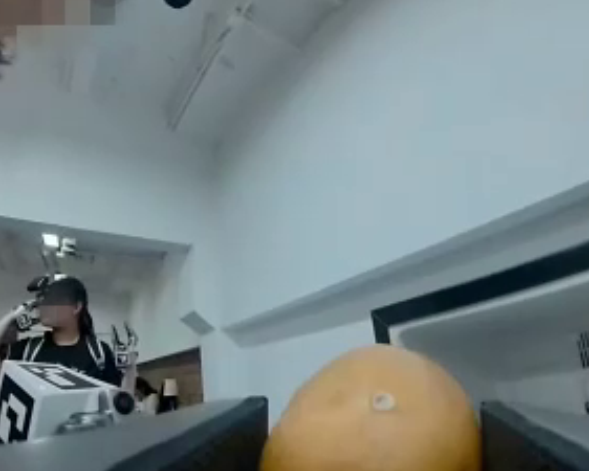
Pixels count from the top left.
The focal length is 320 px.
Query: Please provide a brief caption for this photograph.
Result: Gripper view inside a white-walled room
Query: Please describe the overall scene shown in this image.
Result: A round orange fruit sits between two dark gripper jaws at the bottom of the view, with pale walls and a high ceiling beyond. At the left, a person in a dark top with light shoulder straps stands in the background, near a white object bearing bold black markings. A dark-edged, pale panel or frame is visible at the right.
Query: Say which is nearer to the lens: the spot at pixel (x=122, y=84) or the spot at pixel (x=193, y=419).
Result: The spot at pixel (x=193, y=419) is nearer.
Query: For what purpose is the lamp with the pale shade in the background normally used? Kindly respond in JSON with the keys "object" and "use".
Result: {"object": "lamp", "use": "providing light in a room"}
